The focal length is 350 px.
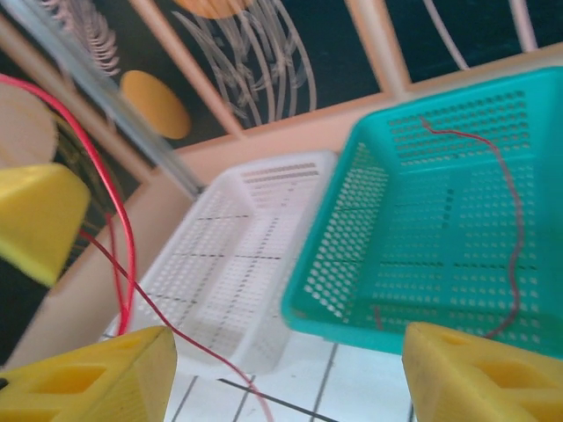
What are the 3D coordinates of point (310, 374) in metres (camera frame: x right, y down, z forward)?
(0.035, 0.188, 0.407)

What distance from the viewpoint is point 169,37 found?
618 millimetres

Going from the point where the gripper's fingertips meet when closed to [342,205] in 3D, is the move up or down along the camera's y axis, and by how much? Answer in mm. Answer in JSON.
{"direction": "up", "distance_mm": 47}

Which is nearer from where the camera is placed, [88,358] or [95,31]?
[88,358]

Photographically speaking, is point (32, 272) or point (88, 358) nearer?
point (88, 358)

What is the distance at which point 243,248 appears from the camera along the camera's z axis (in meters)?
0.637

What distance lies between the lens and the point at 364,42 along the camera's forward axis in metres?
0.488

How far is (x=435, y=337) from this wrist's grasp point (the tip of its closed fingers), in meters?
0.037

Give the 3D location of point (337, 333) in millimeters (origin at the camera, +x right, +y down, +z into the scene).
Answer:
(49, 104, 304)

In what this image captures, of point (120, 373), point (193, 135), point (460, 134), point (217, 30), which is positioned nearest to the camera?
point (120, 373)

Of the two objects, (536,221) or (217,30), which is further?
(217,30)

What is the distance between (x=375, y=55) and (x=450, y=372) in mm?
511

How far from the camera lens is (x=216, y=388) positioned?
463 millimetres

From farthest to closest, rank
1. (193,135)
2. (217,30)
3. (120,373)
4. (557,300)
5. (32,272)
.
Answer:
(193,135), (217,30), (557,300), (32,272), (120,373)

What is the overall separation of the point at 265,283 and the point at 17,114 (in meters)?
0.587

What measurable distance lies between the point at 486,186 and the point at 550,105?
11.2 centimetres

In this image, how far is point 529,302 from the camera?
0.335m

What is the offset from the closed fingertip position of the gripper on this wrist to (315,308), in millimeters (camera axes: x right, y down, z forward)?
(35, 68, 287)

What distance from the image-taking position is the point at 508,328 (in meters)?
0.329

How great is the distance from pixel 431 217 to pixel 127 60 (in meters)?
0.652

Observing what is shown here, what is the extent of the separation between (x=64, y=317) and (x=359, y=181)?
648 mm

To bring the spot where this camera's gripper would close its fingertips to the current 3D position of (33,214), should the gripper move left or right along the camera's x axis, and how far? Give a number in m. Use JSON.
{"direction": "left", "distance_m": 0.085}

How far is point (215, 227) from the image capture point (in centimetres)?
63.6

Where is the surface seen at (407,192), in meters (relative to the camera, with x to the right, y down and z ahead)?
(0.189, -0.034, 0.519)

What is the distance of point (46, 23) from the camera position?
69.3cm

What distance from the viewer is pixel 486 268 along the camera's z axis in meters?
0.379

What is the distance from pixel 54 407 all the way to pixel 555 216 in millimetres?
444
